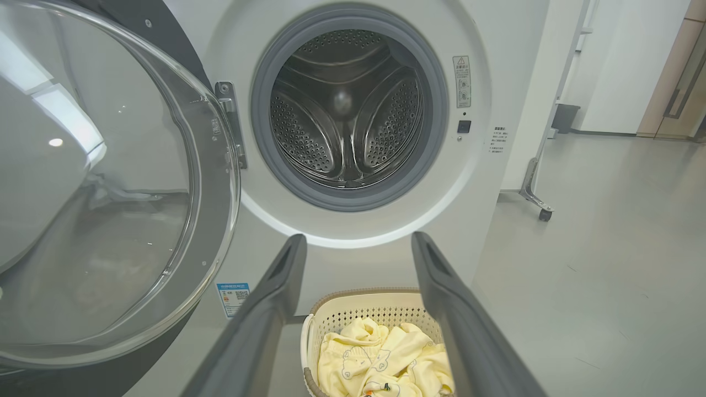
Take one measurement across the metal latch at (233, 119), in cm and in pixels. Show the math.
True span ≈ 13.1 cm
Edge pixels: (221, 81), (247, 163)
Apparent span = sqrt((247 - 221)^2 + (163 - 81)^2) = 86 px
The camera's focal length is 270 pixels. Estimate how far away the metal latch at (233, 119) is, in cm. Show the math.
Depth = focal length * true span / apparent span = 270 * 13.1 / 86 = 41.1 cm
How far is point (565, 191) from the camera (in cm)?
140.4
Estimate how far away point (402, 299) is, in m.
0.544
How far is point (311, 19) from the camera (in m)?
0.369
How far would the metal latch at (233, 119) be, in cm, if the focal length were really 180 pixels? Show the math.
Depth = focal length * true span / apparent span = 180 * 13.1 / 86 = 27.4 cm
